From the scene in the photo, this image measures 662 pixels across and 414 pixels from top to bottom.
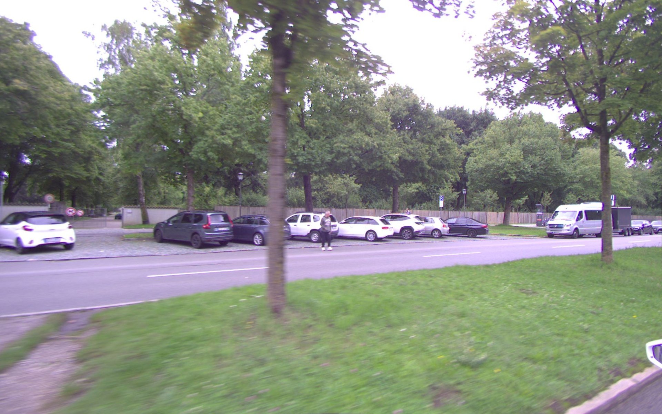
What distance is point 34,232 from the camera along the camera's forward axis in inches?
497

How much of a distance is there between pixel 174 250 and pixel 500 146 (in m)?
31.4

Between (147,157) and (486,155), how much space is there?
1149 inches

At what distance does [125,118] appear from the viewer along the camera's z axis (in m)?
18.5

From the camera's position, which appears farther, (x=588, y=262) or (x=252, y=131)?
(x=252, y=131)

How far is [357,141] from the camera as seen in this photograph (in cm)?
1917

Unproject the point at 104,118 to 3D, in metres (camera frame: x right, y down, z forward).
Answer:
(-12.56, -4.81, 18.63)

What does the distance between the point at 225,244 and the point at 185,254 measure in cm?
392

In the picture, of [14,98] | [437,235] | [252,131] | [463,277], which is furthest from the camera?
[437,235]

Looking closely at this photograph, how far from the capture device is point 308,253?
12611 millimetres

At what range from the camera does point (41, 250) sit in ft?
41.3

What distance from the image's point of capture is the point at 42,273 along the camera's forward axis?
7.92 meters

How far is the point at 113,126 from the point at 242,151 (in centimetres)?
661

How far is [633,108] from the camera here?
792 cm

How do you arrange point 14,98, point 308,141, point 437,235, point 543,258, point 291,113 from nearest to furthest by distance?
point 291,113
point 543,258
point 14,98
point 308,141
point 437,235

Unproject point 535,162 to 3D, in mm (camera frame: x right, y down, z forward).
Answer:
(18690, -4154, 31434)

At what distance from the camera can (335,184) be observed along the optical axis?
118 ft

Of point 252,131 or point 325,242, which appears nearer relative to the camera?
point 325,242

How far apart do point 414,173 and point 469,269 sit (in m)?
21.4

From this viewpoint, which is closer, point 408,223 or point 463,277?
point 463,277

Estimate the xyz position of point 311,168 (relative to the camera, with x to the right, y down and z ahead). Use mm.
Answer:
(-1208, -2215, 18896)

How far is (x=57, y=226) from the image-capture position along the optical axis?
1322cm

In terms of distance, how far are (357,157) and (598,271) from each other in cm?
1357
